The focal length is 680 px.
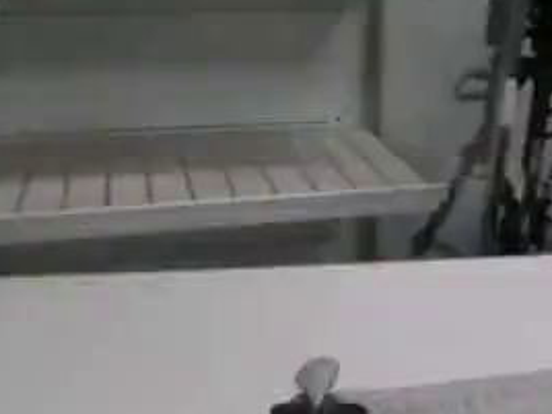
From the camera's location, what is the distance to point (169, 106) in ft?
4.062

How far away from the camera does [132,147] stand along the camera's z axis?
1.155 m

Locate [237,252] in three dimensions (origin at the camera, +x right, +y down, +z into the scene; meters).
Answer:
(-0.075, 0.090, 1.328)

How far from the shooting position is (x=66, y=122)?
1203mm

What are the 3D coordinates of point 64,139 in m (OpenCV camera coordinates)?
(-0.367, -0.117, 1.191)

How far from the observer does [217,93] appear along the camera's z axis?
125.1 centimetres

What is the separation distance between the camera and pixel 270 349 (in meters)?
0.471

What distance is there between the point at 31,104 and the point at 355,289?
827mm

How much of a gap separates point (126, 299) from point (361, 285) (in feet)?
0.629

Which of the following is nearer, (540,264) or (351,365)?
(351,365)

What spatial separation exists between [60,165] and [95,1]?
29.6 cm

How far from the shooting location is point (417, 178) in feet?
3.423

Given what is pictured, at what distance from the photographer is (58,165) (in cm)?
106.6

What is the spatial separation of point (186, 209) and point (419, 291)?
437mm

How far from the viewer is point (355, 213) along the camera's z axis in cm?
96.9

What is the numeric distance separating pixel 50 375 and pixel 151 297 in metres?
0.121

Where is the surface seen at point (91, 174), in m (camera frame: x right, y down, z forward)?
(-0.281, -0.049, 1.039)

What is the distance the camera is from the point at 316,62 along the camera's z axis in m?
1.275

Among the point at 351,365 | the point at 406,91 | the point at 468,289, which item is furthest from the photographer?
the point at 406,91

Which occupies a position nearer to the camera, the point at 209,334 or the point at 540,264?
the point at 209,334

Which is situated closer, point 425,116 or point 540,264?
point 540,264

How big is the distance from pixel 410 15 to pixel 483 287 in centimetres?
81.8

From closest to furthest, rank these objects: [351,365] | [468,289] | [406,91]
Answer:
[351,365]
[468,289]
[406,91]
